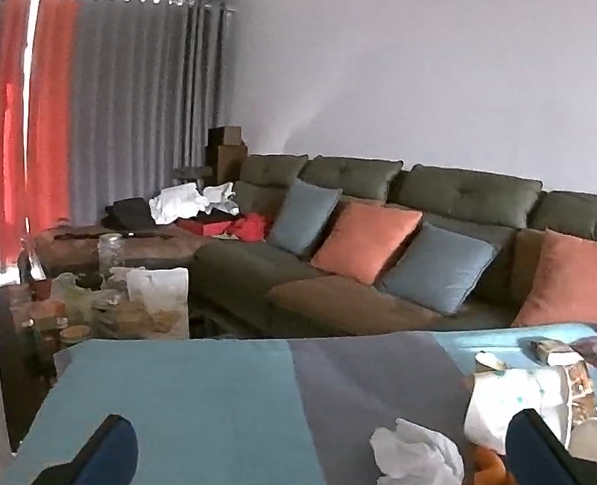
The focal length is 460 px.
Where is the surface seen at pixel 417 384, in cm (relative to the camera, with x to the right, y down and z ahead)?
(10.8, 12.9, 39.6)

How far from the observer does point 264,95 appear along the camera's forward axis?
357.8 cm

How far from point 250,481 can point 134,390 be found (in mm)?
150

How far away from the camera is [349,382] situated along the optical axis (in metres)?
0.398

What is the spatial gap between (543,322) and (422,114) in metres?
1.459

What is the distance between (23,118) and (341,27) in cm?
246.5

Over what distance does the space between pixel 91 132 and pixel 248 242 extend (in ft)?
6.213

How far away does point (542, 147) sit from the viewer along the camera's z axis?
183.2cm

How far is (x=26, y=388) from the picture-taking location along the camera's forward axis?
3.036 ft

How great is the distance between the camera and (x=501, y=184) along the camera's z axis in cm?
179.3

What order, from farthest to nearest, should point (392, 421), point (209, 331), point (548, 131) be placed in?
point (548, 131) → point (209, 331) → point (392, 421)

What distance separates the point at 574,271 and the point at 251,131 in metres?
2.943

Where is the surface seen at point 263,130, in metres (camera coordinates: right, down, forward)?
(-0.284, -0.906, 3.611)

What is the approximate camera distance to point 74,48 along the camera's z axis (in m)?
3.161

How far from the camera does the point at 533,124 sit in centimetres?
186.4

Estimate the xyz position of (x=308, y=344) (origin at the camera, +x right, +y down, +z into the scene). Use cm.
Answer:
(1.0, 10.5, 46.7)

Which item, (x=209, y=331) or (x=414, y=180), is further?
(x=414, y=180)

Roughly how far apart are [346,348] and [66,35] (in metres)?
3.727

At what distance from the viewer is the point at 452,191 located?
6.426 ft

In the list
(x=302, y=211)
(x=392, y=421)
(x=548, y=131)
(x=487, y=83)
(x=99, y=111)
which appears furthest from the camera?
(x=99, y=111)

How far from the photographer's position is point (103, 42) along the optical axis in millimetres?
3292

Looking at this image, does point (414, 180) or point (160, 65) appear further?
point (160, 65)

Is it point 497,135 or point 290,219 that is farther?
point 290,219
